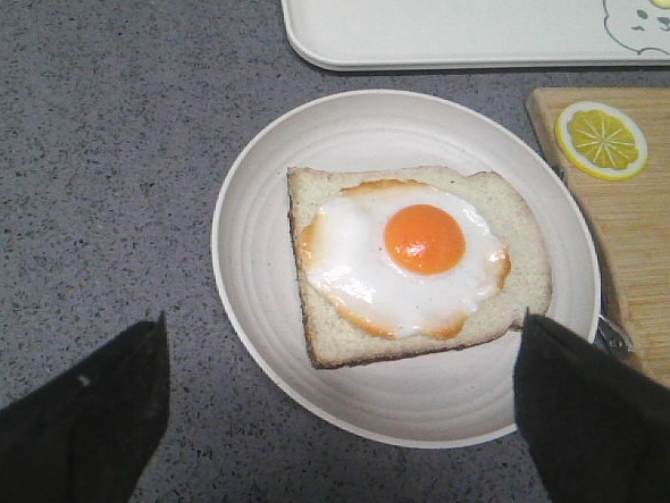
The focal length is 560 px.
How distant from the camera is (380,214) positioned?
28.8 centimetres

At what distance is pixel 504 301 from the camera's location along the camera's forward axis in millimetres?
285

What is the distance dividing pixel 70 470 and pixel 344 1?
0.385 m

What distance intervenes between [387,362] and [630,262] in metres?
0.150

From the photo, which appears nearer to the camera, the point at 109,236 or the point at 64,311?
the point at 64,311

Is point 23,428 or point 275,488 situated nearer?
point 23,428

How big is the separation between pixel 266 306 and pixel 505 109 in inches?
8.51

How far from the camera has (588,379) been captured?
0.272 ft

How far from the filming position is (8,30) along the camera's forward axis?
0.339 metres

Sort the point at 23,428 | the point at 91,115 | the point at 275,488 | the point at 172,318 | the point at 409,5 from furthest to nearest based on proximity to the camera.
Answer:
the point at 409,5 → the point at 91,115 → the point at 172,318 → the point at 275,488 → the point at 23,428

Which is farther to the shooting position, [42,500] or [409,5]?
[409,5]

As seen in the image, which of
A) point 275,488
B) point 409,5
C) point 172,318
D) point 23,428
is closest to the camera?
point 23,428

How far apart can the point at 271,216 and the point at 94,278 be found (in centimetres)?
9.3

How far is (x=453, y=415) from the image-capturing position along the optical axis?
0.866 ft

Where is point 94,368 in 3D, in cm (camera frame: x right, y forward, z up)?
(-3.5, 8.4, -1.7)

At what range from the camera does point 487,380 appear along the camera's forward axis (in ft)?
0.915

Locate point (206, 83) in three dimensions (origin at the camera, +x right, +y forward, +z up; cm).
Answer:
(-8.0, 34.4, 10.5)

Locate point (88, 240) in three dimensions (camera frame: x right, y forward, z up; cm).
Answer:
(-12.5, 28.6, 0.6)

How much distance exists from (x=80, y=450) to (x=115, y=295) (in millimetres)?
211

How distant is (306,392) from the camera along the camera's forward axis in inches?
9.95

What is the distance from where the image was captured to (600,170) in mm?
335

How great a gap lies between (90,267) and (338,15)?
0.790 feet

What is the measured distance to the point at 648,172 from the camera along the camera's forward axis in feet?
1.126
